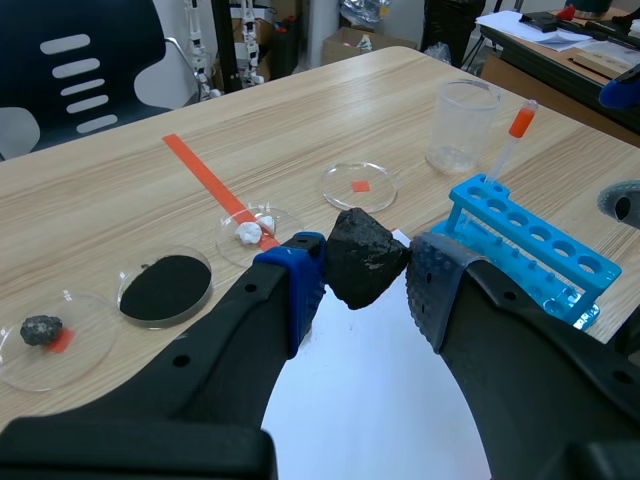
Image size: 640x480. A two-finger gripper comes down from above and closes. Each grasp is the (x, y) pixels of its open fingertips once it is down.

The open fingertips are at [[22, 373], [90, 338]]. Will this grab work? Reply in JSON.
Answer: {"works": false, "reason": "misses"}

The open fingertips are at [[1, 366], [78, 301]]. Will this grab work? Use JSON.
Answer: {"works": true}

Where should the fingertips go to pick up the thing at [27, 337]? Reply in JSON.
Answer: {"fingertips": [[44, 306], [48, 366]]}

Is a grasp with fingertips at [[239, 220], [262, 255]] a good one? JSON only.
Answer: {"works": true}

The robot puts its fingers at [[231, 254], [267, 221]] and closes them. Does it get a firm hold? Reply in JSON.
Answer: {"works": false, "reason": "blocked"}

